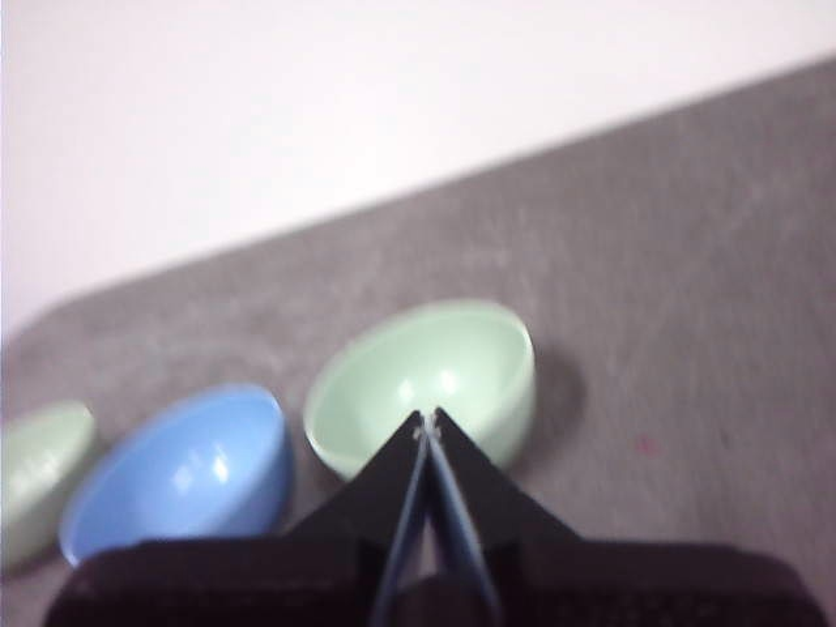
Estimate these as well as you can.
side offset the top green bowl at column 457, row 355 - Right: 2.0 cm.
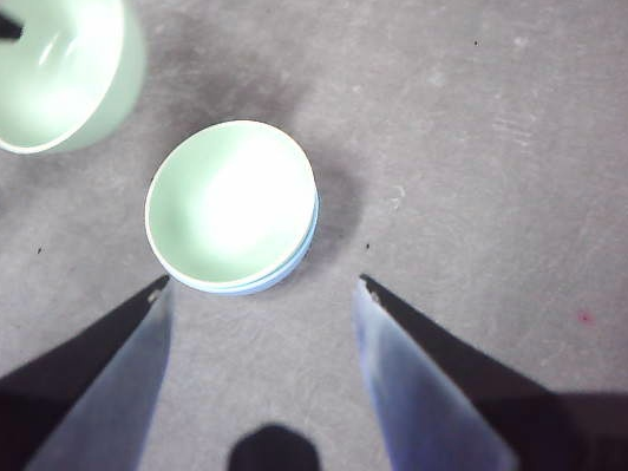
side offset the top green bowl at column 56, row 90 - Left: 17.8 cm.
